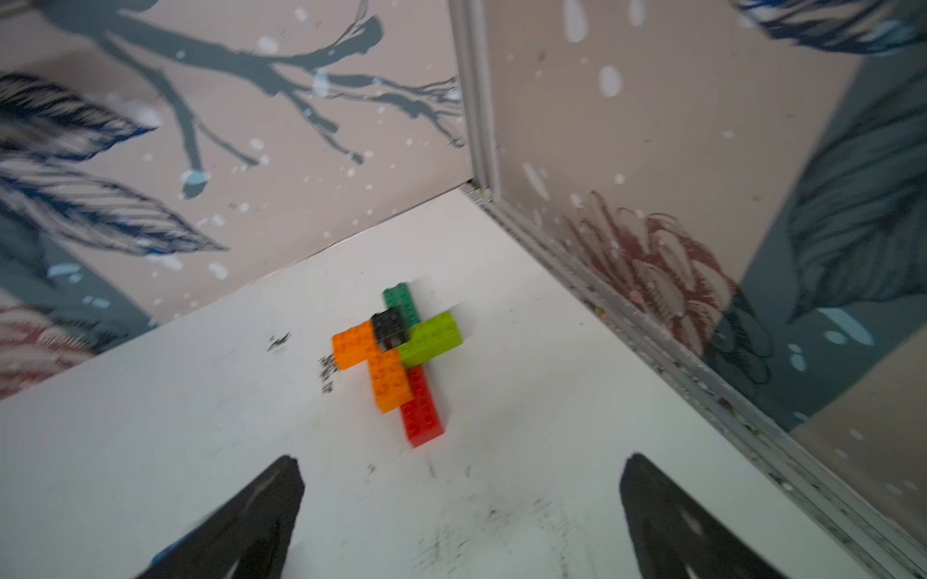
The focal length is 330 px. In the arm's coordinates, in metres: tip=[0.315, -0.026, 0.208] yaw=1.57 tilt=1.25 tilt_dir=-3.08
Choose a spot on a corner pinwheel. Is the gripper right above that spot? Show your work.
Corner pinwheel: at (397, 361)
Spot straight below the gripper: (514, 567)
Error right in the image ≈ -0.095 m
Error up in the image ≈ 0.143 m
Image right, in the arm's axes = (cos(yaw), sin(yaw)) = (cos(1.57), sin(1.57)) = (0.001, 1.000)
Image up, in the arm's axes = (-sin(yaw), cos(yaw)) = (-1.000, 0.001)
Move = error right × image right + error up × image up = -0.095 × (0.001, 1.000) + 0.143 × (-1.000, 0.001) = (-0.143, -0.095) m
New position = tip + move = (0.315, -0.026) + (-0.143, -0.095) = (0.172, -0.121) m
Length of the move = √((-0.143)² + (-0.095)²) = 0.172 m
Lined up (within 0.02 m)? 0.172 ≥ 0.02, so no
